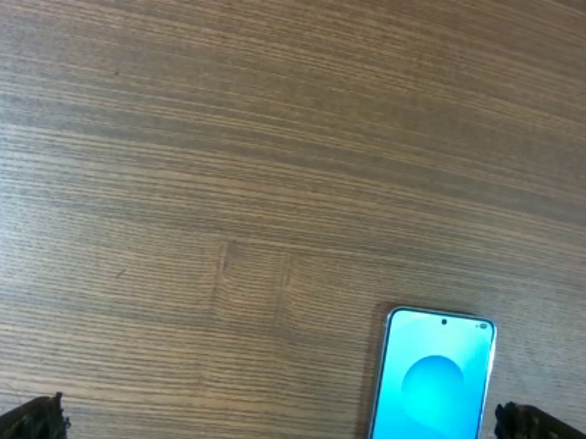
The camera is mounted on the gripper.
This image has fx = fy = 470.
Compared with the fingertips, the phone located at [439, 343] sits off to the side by 8.9 centimetres to the right.
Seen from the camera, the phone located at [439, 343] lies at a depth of 27.7 centimetres.
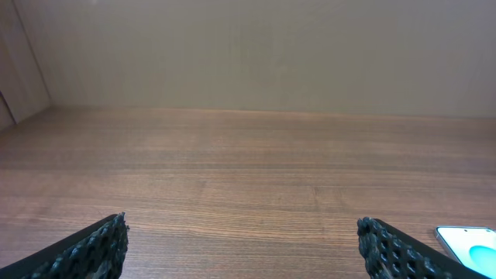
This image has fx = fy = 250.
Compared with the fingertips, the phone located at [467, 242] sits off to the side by 25.3 centimetres to the right.
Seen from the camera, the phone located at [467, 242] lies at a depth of 28.6 centimetres.
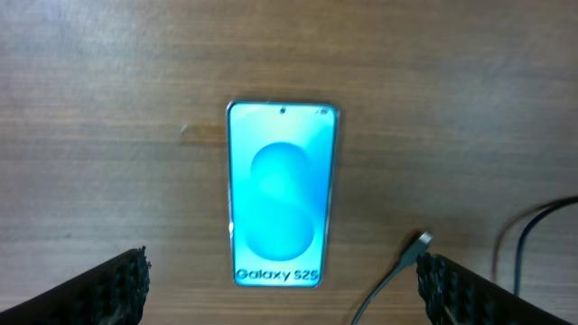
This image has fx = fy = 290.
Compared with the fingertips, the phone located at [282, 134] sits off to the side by 0.4 centimetres to the left.
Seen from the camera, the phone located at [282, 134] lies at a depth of 19.0 centimetres.
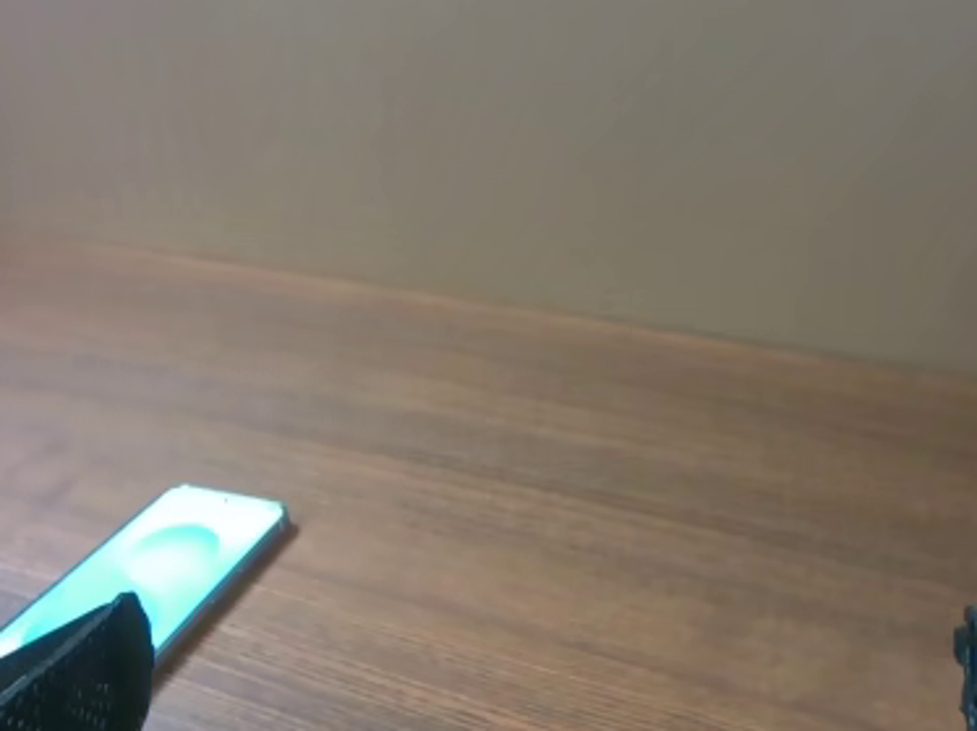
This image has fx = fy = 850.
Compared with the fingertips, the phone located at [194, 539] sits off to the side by 17.2 centimetres to the left.
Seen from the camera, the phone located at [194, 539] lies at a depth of 39.2 centimetres.
